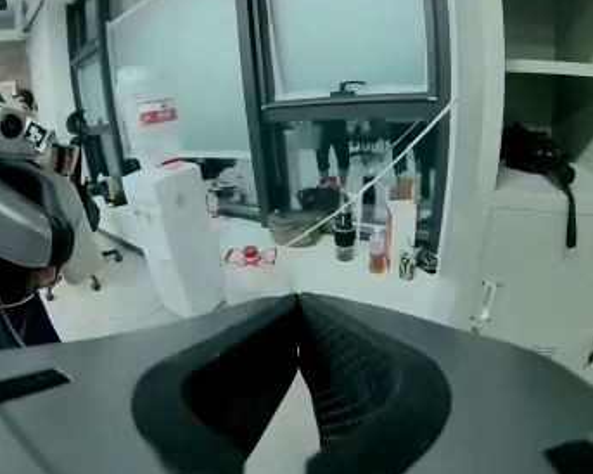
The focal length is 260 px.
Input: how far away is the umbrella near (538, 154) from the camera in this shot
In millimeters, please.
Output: 379 mm
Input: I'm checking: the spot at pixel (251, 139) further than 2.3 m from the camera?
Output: nope
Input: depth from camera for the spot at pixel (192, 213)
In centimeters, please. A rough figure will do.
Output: 125 cm
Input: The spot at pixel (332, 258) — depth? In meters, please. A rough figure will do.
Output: 1.27 m
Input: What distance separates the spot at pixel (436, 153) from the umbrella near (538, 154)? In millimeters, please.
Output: 674 mm
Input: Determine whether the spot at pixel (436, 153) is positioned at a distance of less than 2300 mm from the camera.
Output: yep
